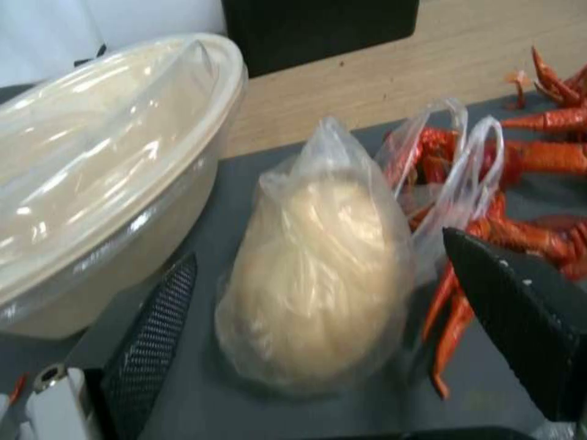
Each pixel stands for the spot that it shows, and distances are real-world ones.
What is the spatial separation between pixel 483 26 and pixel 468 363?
0.378 metres

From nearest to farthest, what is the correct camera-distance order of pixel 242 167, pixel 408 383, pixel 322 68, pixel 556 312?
pixel 556 312
pixel 408 383
pixel 242 167
pixel 322 68

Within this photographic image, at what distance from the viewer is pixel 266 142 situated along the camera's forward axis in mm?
274

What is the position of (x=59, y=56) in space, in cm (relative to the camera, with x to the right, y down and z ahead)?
(-29.5, -15.8, 36.7)

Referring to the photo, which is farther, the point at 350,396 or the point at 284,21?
the point at 284,21

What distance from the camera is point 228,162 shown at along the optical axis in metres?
0.260

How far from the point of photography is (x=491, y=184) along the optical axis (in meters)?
0.164

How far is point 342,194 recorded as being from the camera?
0.131 meters

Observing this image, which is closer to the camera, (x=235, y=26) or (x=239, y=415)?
(x=239, y=415)

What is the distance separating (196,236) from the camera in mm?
211

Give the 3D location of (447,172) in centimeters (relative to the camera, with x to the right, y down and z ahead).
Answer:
(9.1, -2.3, 17.5)

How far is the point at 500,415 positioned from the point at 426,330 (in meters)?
0.037

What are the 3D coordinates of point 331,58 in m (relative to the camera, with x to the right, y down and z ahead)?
(0.047, -0.153, 0.366)

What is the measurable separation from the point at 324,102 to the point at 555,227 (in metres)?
0.208

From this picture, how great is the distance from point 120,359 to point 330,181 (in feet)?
0.307

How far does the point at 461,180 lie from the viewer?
0.539 feet

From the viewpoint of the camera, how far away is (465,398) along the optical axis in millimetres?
128

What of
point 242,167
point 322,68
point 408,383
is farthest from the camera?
point 322,68

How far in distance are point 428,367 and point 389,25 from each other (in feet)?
0.962

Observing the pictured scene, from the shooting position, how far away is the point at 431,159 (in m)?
0.186

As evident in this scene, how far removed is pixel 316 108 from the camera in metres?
0.301

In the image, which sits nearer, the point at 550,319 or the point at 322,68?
the point at 550,319

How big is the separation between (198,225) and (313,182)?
4.61 inches
